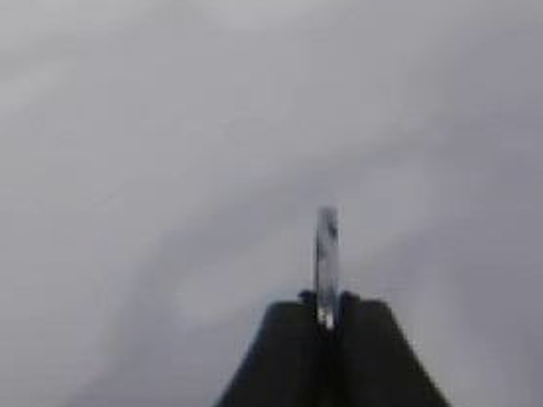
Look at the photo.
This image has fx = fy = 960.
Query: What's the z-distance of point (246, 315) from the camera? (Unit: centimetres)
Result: It's 30.0 centimetres away.
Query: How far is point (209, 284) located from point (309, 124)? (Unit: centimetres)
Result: Close to 6.3 centimetres.
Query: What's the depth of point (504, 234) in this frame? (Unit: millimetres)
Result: About 292 millimetres.
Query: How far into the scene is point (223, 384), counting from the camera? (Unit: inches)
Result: 11.5 inches, roughly.
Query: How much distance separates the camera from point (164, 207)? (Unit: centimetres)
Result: The depth is 32.2 centimetres.
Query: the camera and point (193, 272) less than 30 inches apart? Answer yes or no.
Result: yes
